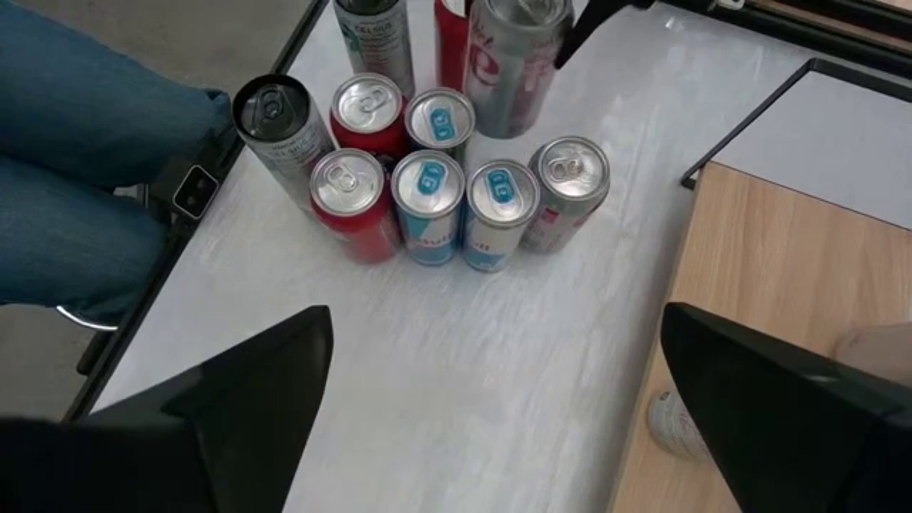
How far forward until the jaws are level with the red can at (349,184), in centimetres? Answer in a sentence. Ignoring sideways offset, the red can at (349,184) is ahead of the fingertips along the gripper's axis by 24 centimetres.
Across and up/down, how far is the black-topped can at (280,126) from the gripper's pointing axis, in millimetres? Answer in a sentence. The sideways and vertical offset from the gripper's axis to the black-topped can at (280,126) is 128 millimetres left and 28 millimetres up.
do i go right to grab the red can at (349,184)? No
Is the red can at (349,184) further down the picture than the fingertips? No.
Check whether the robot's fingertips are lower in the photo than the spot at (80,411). No.
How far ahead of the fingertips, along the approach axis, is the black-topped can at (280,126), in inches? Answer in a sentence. The fingertips would come level with the black-topped can at (280,126) after a forward move of 9 inches.
